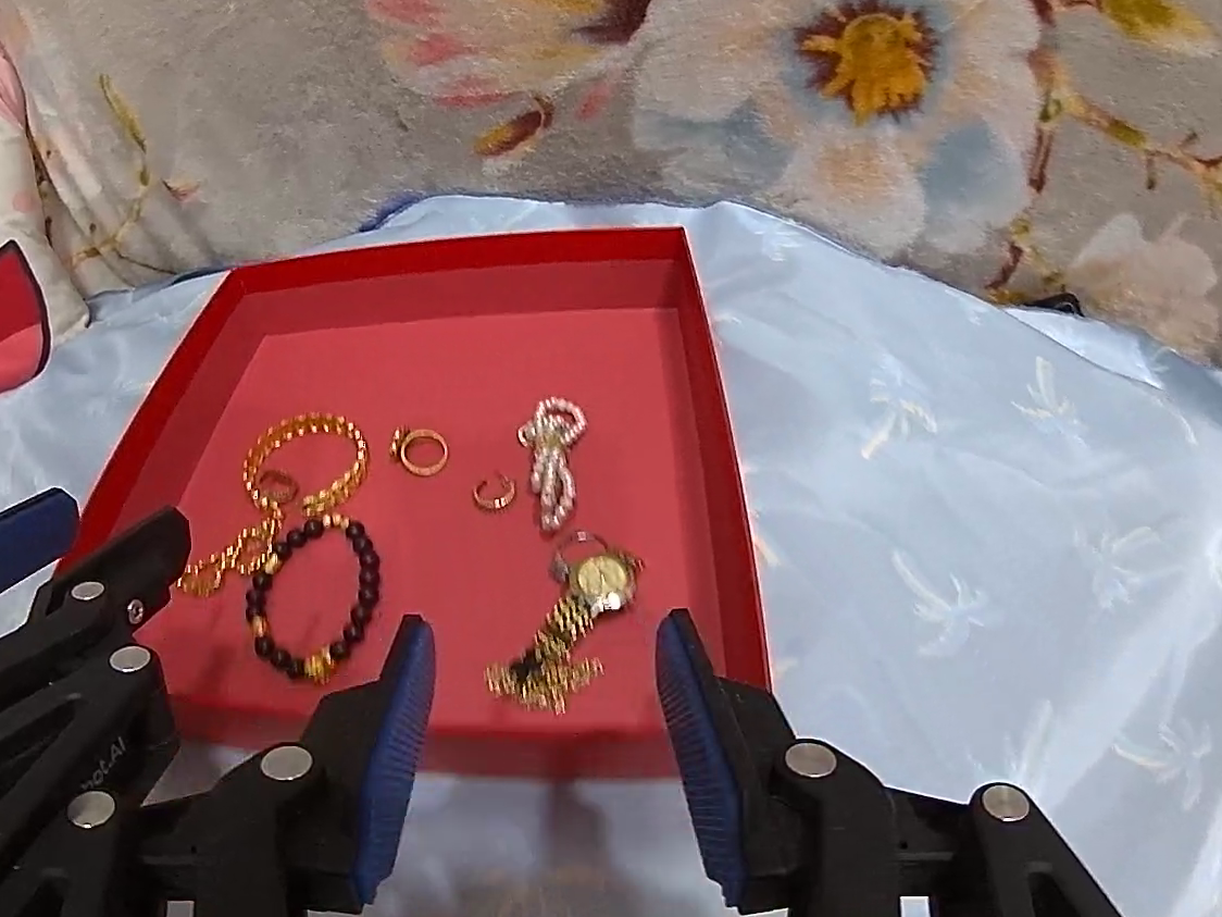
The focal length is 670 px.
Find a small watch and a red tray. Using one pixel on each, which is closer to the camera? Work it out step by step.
Small watch: at (541, 677), depth ≈ 21.4 cm
Red tray: at (445, 337), depth ≈ 34.3 cm
Comparison: 21.4 < 34.3
Answer: small watch
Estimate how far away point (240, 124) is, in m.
0.369
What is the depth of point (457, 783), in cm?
19.2
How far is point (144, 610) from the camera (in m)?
0.122
